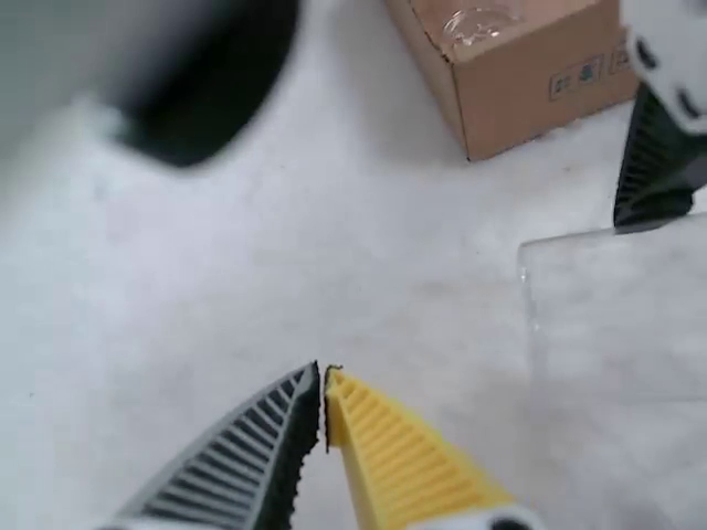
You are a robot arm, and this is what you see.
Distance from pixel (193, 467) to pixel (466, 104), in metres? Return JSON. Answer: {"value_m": 0.178}
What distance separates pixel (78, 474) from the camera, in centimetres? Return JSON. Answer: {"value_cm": 22.9}
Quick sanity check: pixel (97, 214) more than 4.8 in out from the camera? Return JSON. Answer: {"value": true}
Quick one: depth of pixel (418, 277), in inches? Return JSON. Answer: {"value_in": 8.4}
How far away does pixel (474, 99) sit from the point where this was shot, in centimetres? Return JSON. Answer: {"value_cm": 21.0}
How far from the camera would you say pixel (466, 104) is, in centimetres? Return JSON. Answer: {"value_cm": 21.1}
